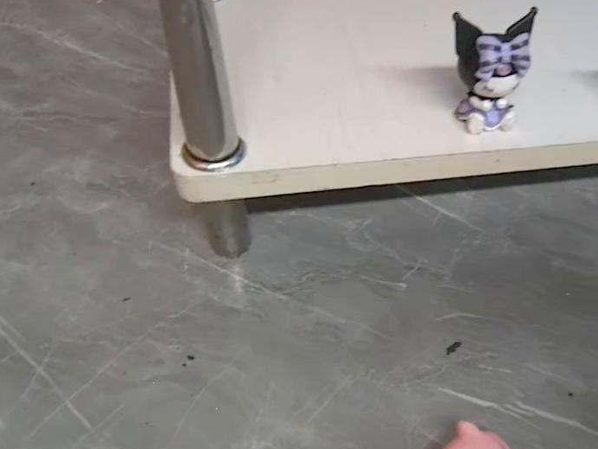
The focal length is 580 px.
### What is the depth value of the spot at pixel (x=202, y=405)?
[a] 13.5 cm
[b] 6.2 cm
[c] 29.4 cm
c

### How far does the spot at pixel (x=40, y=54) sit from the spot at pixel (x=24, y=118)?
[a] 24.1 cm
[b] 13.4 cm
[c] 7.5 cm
c

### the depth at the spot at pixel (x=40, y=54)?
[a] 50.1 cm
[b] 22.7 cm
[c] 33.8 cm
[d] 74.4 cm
a

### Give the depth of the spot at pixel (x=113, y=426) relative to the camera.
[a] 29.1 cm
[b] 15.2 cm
a

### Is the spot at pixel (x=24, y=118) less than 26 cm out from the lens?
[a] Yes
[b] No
b

